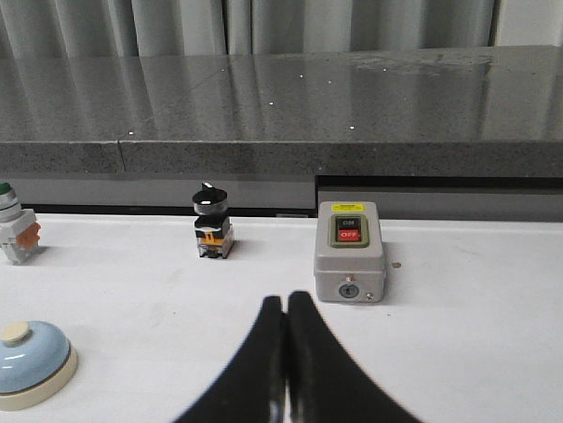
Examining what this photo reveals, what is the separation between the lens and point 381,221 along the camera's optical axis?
0.520 meters

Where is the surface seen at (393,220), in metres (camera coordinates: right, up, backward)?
(0.127, -0.010, -0.521)

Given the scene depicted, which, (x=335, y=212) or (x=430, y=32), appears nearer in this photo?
(x=335, y=212)

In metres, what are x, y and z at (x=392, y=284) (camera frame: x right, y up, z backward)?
(0.100, -0.066, -0.416)

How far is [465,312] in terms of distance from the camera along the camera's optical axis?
38.0 cm

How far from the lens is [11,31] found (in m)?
1.125

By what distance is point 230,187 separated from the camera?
539 millimetres

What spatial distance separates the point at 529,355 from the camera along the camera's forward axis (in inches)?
13.22

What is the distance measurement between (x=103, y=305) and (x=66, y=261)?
9.8cm

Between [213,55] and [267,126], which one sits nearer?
[267,126]

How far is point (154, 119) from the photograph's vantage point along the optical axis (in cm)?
59.2

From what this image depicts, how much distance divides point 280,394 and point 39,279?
1.474 feet

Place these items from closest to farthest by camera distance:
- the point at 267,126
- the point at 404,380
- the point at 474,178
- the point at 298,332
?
the point at 298,332 → the point at 404,380 → the point at 474,178 → the point at 267,126

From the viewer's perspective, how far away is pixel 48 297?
42.8 centimetres

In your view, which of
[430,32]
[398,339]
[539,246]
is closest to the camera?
[398,339]

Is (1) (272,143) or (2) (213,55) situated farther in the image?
(2) (213,55)

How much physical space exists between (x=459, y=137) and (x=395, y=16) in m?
0.684

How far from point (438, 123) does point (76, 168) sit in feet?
1.381

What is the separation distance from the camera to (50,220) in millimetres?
563

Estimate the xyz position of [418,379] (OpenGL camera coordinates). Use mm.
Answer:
(95, -116, -322)

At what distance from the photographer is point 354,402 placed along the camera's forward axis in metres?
0.068

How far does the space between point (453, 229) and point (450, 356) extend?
0.189 m

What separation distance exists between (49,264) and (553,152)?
51.8 centimetres
